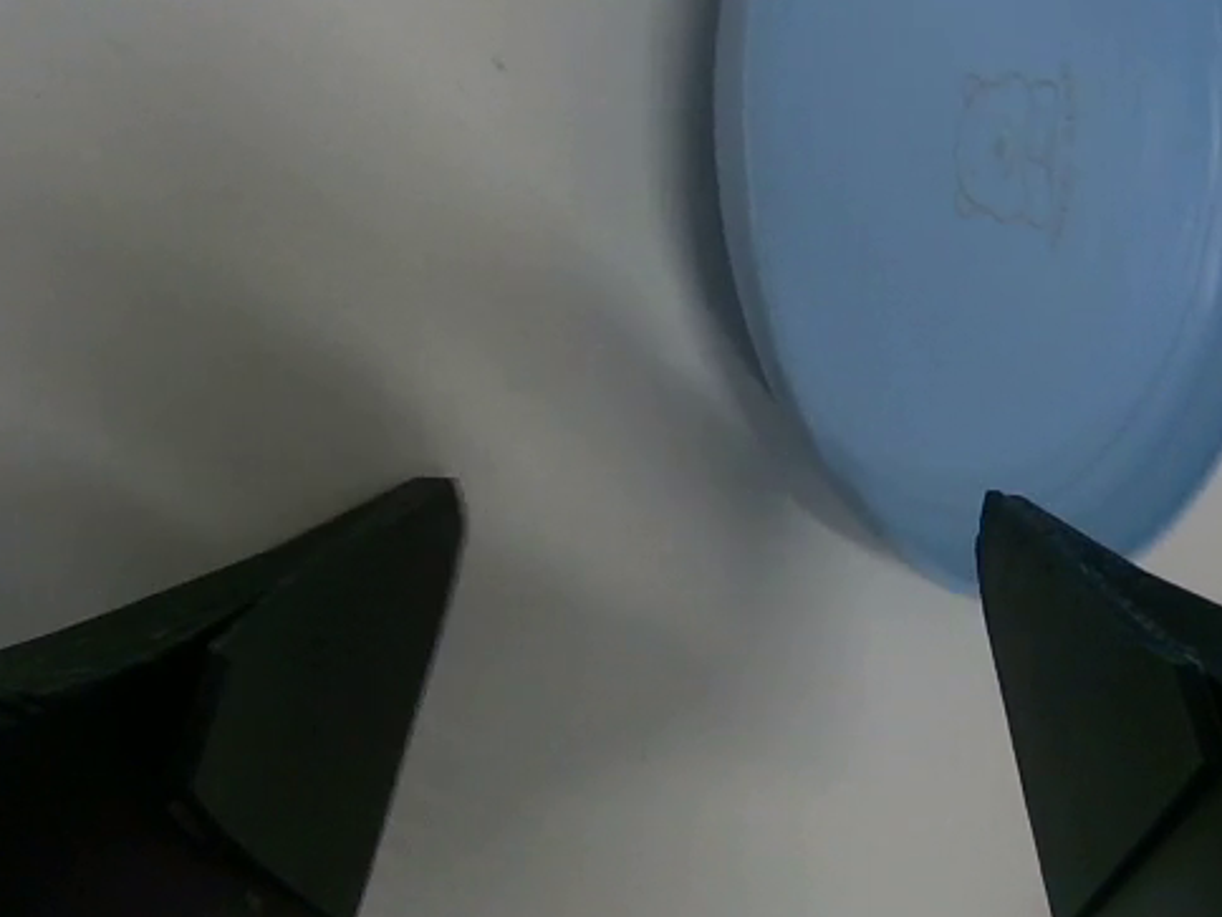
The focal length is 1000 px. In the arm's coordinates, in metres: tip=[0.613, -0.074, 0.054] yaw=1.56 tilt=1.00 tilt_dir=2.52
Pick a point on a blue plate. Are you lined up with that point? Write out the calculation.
Blue plate: at (1013, 94)
Spot straight below the gripper: (592, 478)
Gap right in the image ≈ 0.107 m
Gap up in the image ≈ 0.077 m
Image right, in the arm's axes = (cos(yaw), sin(yaw)) = (cos(1.56), sin(1.56)) = (0.011, 1.000)
Image up, in the arm's axes = (-sin(yaw), cos(yaw)) = (-1.000, 0.011)
Move = gap right × image right + gap up × image up = 0.107 × (0.011, 1.000) + 0.077 × (-1.000, 0.011) = (-0.076, 0.108) m
Target = tip + move = (0.613, -0.074) + (-0.076, 0.108) = (0.537, 0.034) m
Length of the move = √((-0.076)² + 0.108²) = 0.132 m
Lined up (within 0.02 m)? 0.132 ≥ 0.02, so no
